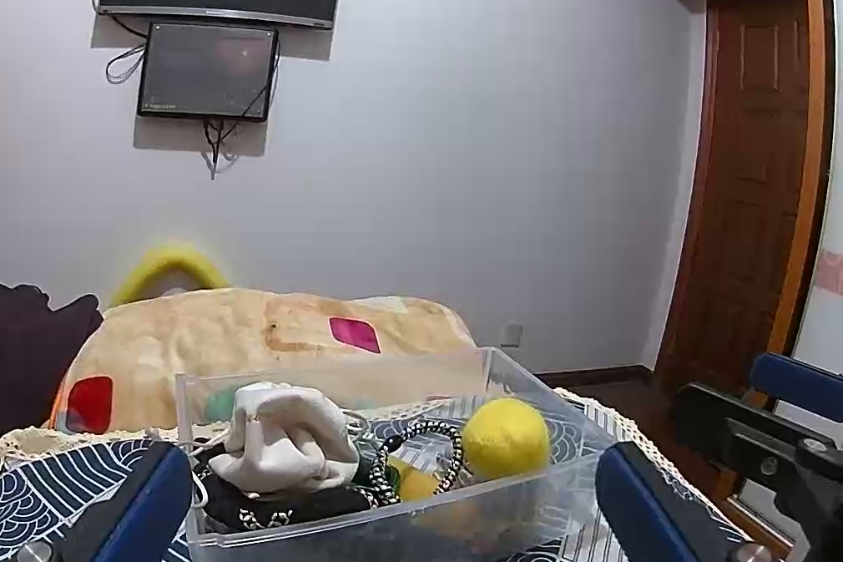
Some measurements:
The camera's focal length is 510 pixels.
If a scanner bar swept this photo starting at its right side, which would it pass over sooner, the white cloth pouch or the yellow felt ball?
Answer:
The yellow felt ball.
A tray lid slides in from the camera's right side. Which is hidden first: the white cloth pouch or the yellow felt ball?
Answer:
The yellow felt ball.
